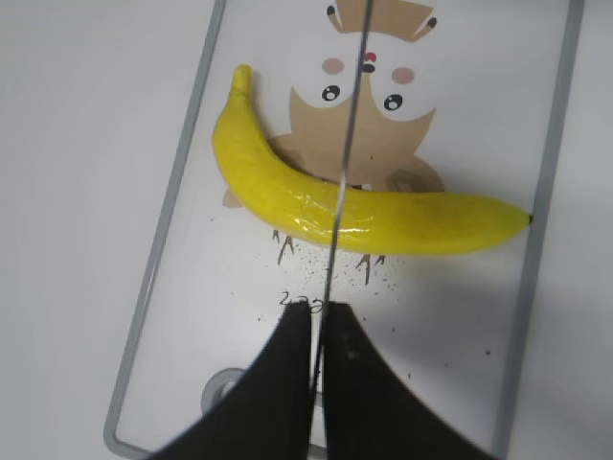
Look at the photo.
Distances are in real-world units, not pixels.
Estimate the distance that separates the spot at pixel (424, 392) and the spot at pixel (576, 425). Use a full sentence.
=> Going straight from the spot at pixel (424, 392) to the spot at pixel (576, 425) covers 0.079 m.
I need to know: is the spot at pixel (576, 425) nearer the camera than the spot at pixel (368, 59) is?
=> Yes.
For this image, determine the depth of the spot at pixel (190, 229). Use a full sentence.
=> From the look of it, the spot at pixel (190, 229) is 0.303 m from the camera.
In terms of distance from the camera, does the spot at pixel (32, 231) exceed the spot at pixel (424, 392)?
=> Yes.
